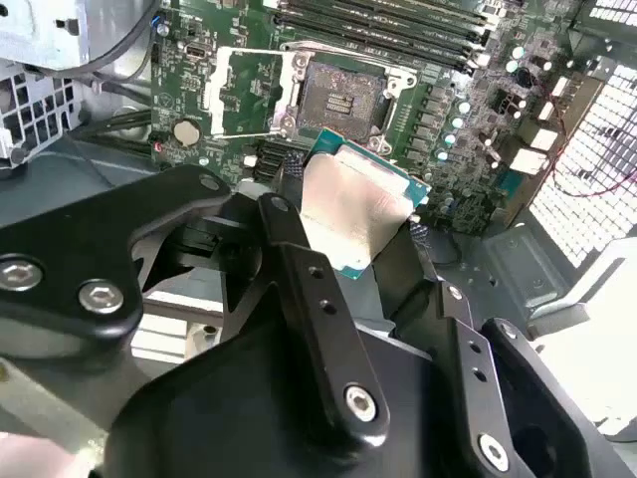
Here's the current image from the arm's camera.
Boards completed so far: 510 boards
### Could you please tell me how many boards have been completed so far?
510 boards

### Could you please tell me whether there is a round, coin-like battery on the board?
Yes, there is.

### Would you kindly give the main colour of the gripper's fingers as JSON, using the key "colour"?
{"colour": "black"}

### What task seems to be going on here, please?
Installing or removing a computer processor.

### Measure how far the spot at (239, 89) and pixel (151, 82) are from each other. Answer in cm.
6.7

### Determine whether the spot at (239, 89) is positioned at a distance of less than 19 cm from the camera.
no

